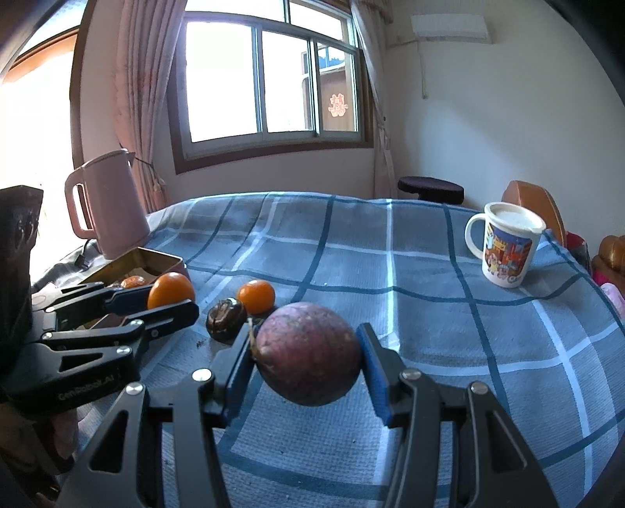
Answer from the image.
1. Looking at this photo, what's the depth of the cartoon mug seen at column 506, row 244?
Close to 218 millimetres.
2. At what distance from the camera does the purple passion fruit seen at column 309, row 354 appear?
Its depth is about 86 millimetres.
3. Check which of the dark wrinkled fruit seen at column 227, row 319 and the blue checked cloth seen at column 391, row 274 is farther from the camera.
The blue checked cloth is further.
4. How far from the camera would you say the pink kettle seen at column 106, row 209 is?
Around 363 millimetres.
5. Between pixel column 421, row 330 and pixel column 316, row 90, what's closest to the camera?
Pixel column 421, row 330 sits closer.
